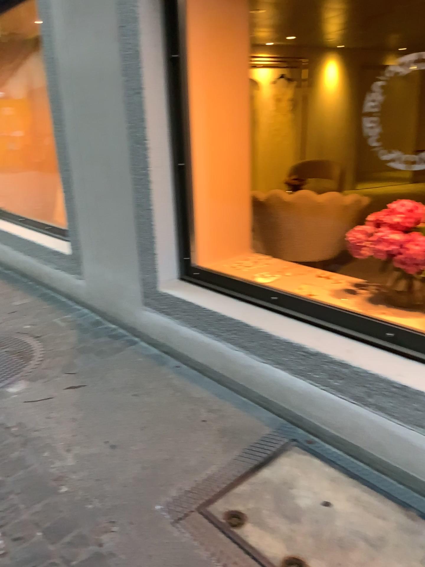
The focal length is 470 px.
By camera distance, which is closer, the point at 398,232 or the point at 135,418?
the point at 398,232

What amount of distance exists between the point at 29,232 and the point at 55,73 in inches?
56.9

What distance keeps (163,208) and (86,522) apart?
1.42m

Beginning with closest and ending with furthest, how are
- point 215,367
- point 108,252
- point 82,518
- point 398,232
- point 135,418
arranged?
point 82,518 < point 398,232 < point 135,418 < point 215,367 < point 108,252

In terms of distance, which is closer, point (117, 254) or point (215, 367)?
point (215, 367)

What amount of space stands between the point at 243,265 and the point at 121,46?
3.94ft

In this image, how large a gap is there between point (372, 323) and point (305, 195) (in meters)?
1.65

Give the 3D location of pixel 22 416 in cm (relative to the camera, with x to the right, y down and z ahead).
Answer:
(-82, 60, 203)

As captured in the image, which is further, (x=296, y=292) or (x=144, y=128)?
(x=144, y=128)

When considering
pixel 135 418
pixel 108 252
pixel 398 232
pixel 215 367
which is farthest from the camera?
pixel 108 252

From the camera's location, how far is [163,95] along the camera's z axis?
87.2 inches

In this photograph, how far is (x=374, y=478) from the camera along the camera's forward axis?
62.9 inches

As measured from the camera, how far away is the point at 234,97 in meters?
2.45

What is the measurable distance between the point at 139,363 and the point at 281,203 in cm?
151

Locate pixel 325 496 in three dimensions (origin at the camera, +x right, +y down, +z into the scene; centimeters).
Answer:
(37, 71, 154)

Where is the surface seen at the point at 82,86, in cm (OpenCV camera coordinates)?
(-69, -101, 250)

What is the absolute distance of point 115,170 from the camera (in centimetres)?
246

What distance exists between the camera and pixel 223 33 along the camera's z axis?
232 cm

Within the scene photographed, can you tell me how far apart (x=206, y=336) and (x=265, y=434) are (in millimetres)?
547

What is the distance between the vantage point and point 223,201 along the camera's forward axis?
255 centimetres

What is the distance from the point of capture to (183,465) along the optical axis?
1700mm

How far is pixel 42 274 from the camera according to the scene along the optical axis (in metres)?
3.58

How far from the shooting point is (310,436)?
5.98 feet
